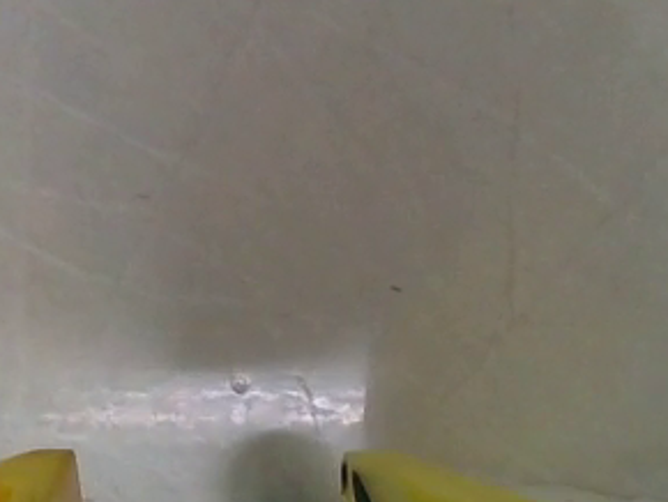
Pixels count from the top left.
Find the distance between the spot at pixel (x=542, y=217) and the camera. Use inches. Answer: 3.6 inches.
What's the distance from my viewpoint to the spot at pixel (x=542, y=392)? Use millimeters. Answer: 98 millimeters.
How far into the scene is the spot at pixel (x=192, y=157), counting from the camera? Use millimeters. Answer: 94 millimeters.
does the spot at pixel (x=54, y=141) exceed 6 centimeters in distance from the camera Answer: Yes.
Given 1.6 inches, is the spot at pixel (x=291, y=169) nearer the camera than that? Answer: No.
